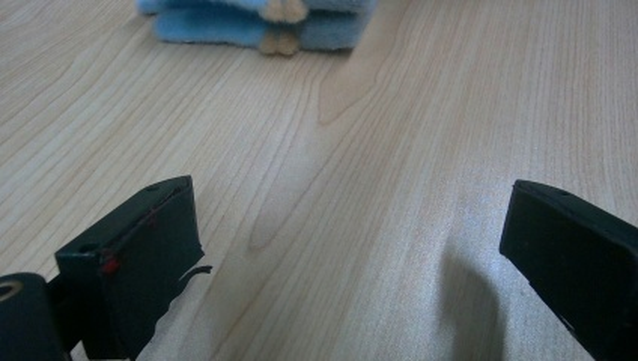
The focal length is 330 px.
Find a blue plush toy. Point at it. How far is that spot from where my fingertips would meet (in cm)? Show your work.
Where the fingertips would meet: at (348, 199), depth: about 11.2 cm
Blue plush toy: at (280, 26), depth: about 15.1 cm
Forward = object depth - fingertip depth = 15.1 - 11.2 = 3.9 cm
Right of the fingertips: about -2.8 cm
Down from the fingertips: about -7.8 cm
Total distance = sqrt(forward^2 + right^2 + down^2) = sqrt(3.9^2 + (-2.8)^2 + (-7.8)^2) = 9.2 cm
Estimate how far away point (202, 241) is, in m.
0.108
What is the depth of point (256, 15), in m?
0.153
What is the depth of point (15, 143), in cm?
13.3
